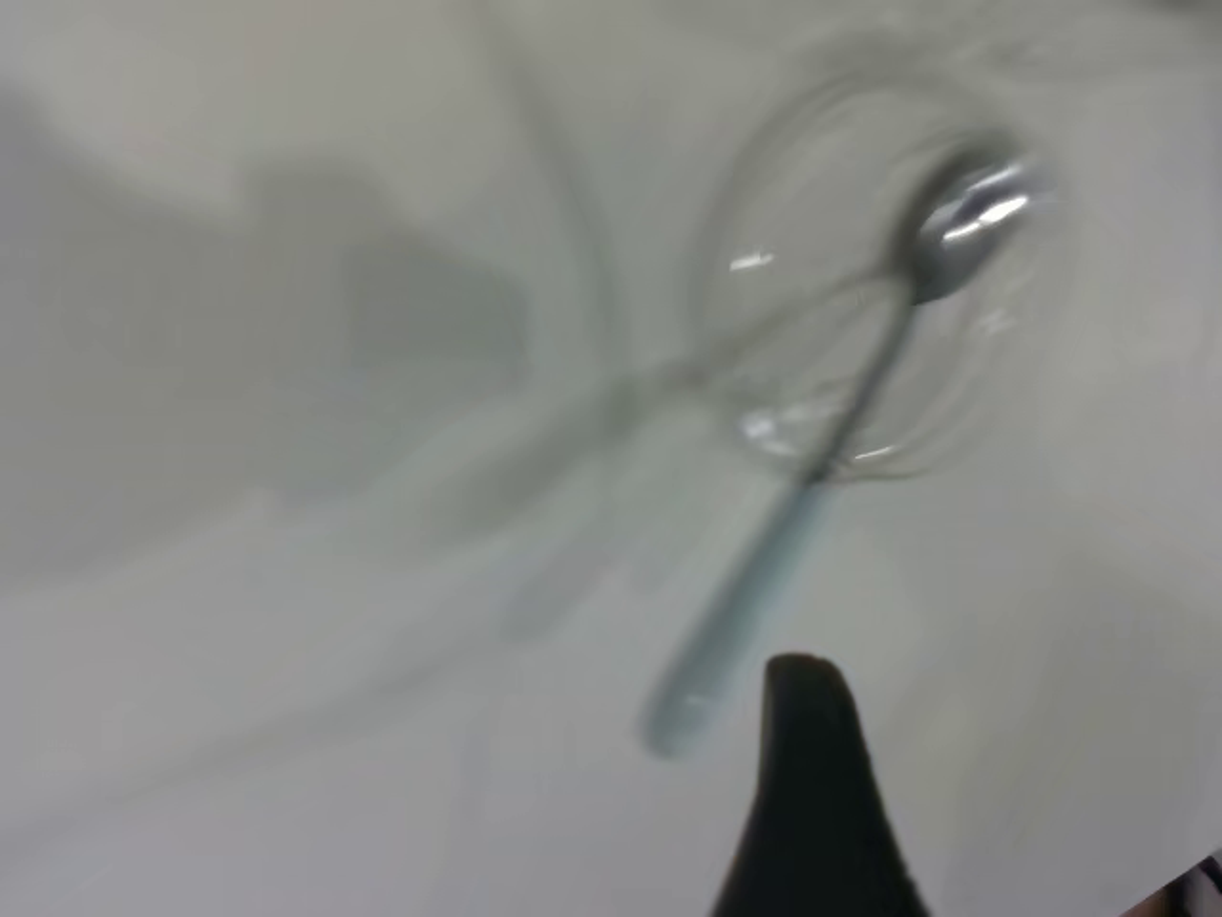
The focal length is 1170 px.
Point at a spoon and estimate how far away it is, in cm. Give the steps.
Position in the image: (978, 195)
Edge pixels: (646, 726), (1011, 139)
Apparent size = sqrt((1011 - 646)^2 + (726 - 139)^2) = 691 px
True size: about 16.9 cm
Depth = focal length * true size / apparent size = 1170 * 16.9 / 691 = 28.6 cm
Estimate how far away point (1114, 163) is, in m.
0.308
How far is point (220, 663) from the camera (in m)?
0.223
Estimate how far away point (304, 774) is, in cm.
24.2
